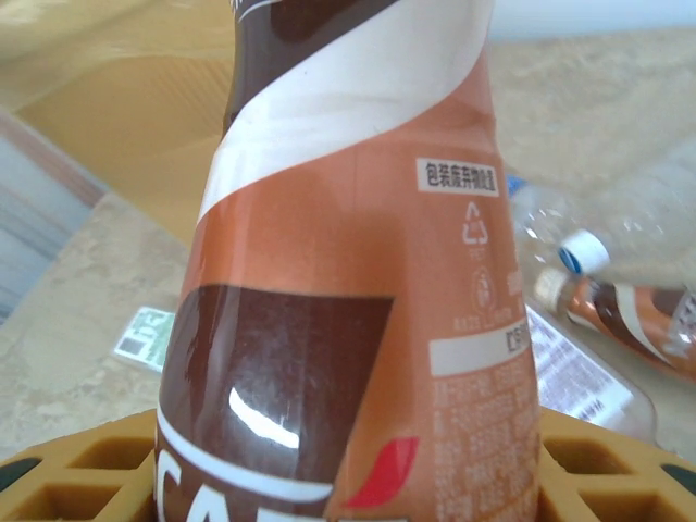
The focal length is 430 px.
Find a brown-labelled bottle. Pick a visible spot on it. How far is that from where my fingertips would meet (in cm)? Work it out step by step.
Where the fingertips would meet: at (348, 412), depth ≈ 9.4 cm
Brown-labelled bottle: at (349, 380), depth ≈ 5.0 cm
Forward = object depth − fingertip depth = 5.0 − 9.4 = -4.4 cm
Right of the fingertips ≈ 0.0 cm
Down from the fingertips ≈ -2.0 cm
Straight-line distance = √(forward² + right² + down²) = √((-4.4)² + 0.0² + (-2.0)²) = 4.8 cm
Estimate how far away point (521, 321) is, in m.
0.062
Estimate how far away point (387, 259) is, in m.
0.054
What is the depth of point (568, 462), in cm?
6.8
